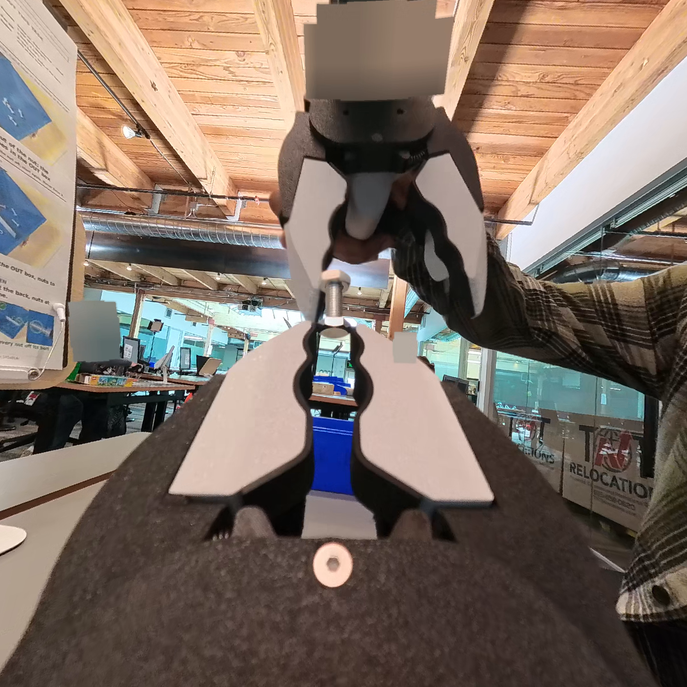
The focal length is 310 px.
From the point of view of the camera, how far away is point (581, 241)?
8.847ft

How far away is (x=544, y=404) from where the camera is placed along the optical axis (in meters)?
3.412

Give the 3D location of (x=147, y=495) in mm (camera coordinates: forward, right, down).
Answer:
(61, -39, 30)

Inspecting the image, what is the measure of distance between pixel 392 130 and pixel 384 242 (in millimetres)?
78

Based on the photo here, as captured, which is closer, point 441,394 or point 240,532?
point 240,532

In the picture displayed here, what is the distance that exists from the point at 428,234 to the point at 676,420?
289mm

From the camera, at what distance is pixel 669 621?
0.235 m

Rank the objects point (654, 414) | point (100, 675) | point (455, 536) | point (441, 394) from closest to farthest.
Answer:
point (100, 675) < point (455, 536) < point (441, 394) < point (654, 414)

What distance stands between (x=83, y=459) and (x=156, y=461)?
0.646 meters

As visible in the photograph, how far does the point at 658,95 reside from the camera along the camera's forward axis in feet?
6.728

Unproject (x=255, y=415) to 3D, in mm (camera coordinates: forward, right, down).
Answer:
(80, -23, 19)

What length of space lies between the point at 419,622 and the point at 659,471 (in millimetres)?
390

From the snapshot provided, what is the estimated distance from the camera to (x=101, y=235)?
4694 millimetres

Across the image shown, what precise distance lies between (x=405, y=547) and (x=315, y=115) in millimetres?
203

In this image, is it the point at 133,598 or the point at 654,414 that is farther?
the point at 654,414

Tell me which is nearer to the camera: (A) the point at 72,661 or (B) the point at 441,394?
(A) the point at 72,661

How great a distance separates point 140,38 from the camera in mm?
2379

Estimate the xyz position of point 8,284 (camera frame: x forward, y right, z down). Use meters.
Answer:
(0.301, -0.328, -0.058)

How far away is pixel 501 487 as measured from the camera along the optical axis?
6.6 cm

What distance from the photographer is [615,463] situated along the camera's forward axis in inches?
93.86

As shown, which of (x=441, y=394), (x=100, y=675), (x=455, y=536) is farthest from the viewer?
(x=441, y=394)

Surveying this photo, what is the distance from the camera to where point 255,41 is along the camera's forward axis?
237.3cm

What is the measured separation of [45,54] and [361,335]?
548 mm
